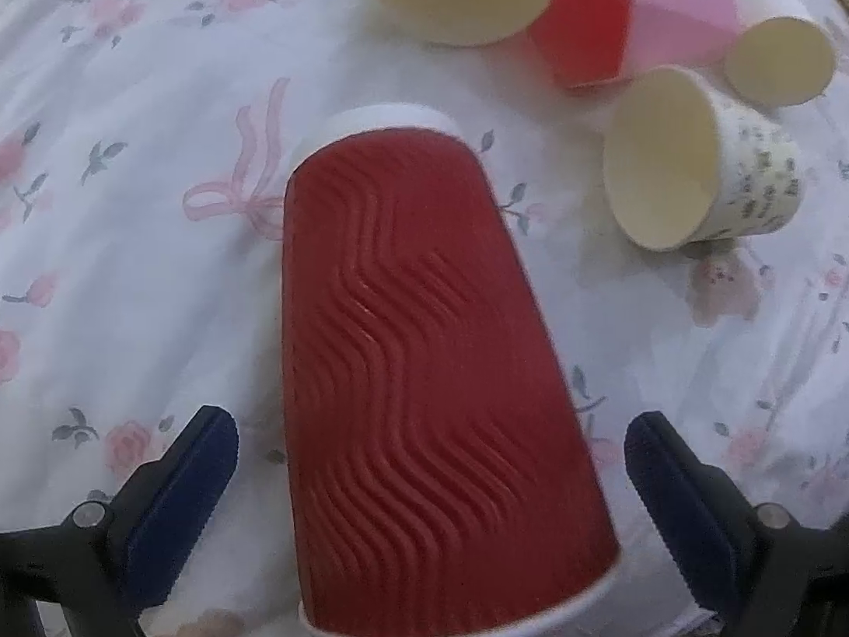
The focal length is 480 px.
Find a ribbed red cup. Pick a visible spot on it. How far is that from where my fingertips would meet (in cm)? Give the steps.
Where the fingertips would meet: at (428, 404), depth ~ 13.1 cm
Ribbed red cup: at (450, 508), depth ~ 8.0 cm
Forward = object depth - fingertip depth = 8.0 - 13.1 = -5.1 cm
Right of the fingertips ~ 0.4 cm
Down from the fingertips ~ 0.7 cm
Straight-line distance = sqrt(forward**2 + right**2 + down**2) = sqrt((-5.1)**2 + 0.4**2 + 0.7**2) = 5.2 cm
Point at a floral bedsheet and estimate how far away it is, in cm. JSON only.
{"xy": [165, 6], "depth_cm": 17.0}
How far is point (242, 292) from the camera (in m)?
0.155
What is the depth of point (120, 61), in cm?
16.1
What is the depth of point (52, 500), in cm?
11.4
